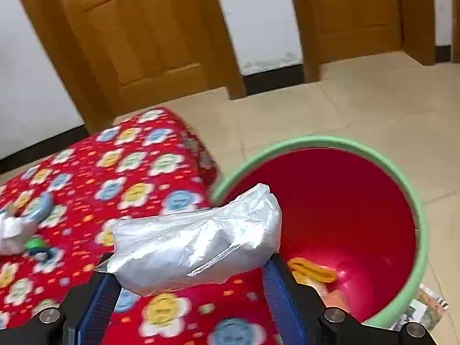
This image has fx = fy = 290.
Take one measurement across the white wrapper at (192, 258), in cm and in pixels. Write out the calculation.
Actual span: about 2.9 cm
Opposite edges: (182, 213), (199, 284)
Span in pixels = sqrt((199 - 182)^2 + (284 - 213)^2) = 73 px
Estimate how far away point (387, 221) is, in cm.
28.5
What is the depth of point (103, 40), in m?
1.532
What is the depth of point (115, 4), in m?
1.383
